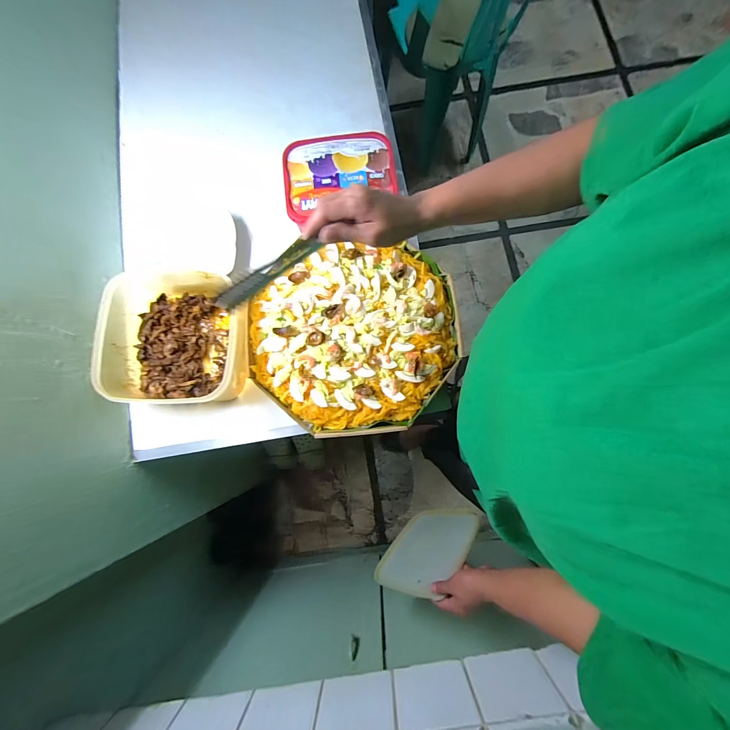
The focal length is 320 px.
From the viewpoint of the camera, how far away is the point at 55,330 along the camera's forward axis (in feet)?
1.489

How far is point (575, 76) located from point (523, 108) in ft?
0.981

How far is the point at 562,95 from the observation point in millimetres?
1422

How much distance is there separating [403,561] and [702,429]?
65.3 centimetres

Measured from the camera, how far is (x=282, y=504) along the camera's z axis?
1.191 metres

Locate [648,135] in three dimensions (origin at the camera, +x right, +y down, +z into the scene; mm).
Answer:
(182, -147, 202)

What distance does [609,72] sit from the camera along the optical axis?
142.5cm

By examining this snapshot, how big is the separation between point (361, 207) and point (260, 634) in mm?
1009

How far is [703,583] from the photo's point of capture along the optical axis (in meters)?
0.131

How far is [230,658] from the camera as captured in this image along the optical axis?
0.724m

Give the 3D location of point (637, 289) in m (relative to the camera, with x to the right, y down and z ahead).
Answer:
(0.152, -0.042, 0.176)

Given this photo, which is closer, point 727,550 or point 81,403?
point 727,550

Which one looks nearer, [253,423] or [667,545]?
[667,545]

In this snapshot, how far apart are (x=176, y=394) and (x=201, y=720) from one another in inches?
18.85

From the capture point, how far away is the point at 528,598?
0.396 m

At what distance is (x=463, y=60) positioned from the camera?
3.293 feet

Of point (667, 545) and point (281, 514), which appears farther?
point (281, 514)

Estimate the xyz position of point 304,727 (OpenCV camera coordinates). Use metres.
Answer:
(-0.080, 0.477, 0.415)

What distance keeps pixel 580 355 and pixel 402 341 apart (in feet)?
1.089

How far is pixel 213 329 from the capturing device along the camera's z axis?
575 mm

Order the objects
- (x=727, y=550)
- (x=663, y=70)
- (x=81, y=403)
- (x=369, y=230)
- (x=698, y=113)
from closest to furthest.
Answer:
1. (x=727, y=550)
2. (x=698, y=113)
3. (x=369, y=230)
4. (x=81, y=403)
5. (x=663, y=70)

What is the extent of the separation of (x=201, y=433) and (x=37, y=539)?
0.223 m

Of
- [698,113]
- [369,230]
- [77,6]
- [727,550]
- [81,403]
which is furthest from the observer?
[77,6]
